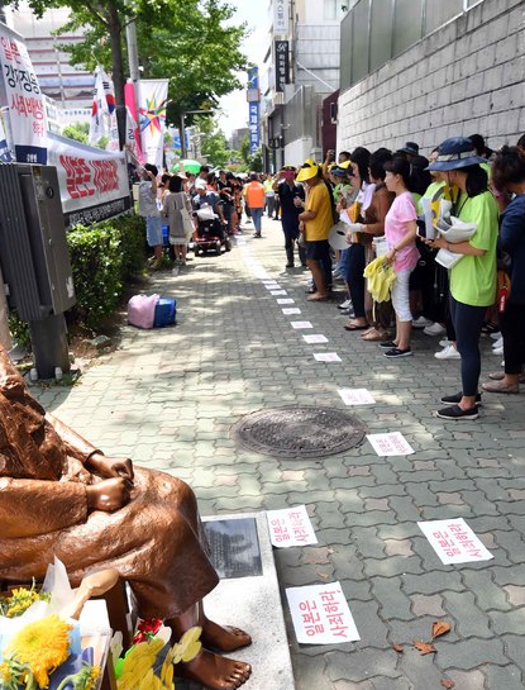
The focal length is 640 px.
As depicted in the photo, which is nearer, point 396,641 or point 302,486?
point 396,641

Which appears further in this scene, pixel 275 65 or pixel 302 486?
pixel 275 65

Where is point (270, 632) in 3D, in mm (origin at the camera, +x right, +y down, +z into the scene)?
(31, 1185, 2555)

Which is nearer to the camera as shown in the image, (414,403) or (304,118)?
(414,403)

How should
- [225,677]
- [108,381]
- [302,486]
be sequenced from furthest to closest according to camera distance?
[108,381], [302,486], [225,677]

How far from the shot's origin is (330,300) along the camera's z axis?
10.2 m

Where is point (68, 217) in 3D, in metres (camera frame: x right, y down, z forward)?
(-2.60, -1.70, 8.92)

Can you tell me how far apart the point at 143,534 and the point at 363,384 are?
168 inches

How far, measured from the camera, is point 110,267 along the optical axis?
826 cm

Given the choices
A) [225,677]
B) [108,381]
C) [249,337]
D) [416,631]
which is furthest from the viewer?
[249,337]

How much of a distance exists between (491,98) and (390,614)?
8.57 m

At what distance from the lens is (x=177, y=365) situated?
701 cm

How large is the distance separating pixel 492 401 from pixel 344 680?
3427 millimetres

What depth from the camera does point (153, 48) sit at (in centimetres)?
2657

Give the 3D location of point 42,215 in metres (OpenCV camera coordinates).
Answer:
(-2.00, -1.16, 6.04)

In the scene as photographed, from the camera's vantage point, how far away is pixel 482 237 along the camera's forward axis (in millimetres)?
4586

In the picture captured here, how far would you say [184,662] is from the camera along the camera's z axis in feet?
7.48

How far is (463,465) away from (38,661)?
11.4ft

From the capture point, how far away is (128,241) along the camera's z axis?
1105 cm

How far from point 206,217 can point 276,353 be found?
30.8ft

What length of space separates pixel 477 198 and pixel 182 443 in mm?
2783

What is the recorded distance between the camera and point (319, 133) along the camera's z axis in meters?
31.4

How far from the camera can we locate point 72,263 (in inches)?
301
